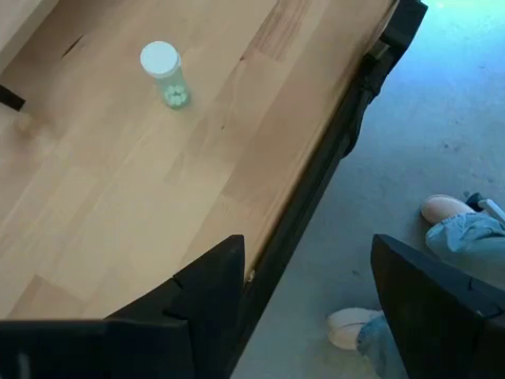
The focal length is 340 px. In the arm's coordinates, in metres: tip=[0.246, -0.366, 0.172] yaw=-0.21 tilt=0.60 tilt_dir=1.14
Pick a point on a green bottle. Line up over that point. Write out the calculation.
Green bottle: at (162, 72)
Spot straight below the gripper: (256, 266)
Gap right in the image ≈ -0.074 m
Gap up in the image ≈ 0.135 m
Image right, in the arm's axes = (cos(yaw), sin(yaw)) = (cos(-0.21), sin(-0.21)) = (0.978, -0.208)
Image up, in the arm's axes = (-sin(yaw), cos(yaw)) = (0.208, 0.978)
Move = gap right × image right + gap up × image up = -0.074 × (0.978, -0.208) + 0.135 × (0.208, 0.978) = (-0.044, 0.147) m
Goal = tip + move = (0.246, -0.366) + (-0.044, 0.147) = (0.202, -0.219) m
Distance to move = √((-0.044)² + 0.147²) = 0.153 m
Lined up to begin with (within 0.02 m)? 0.153 ≥ 0.02, so no
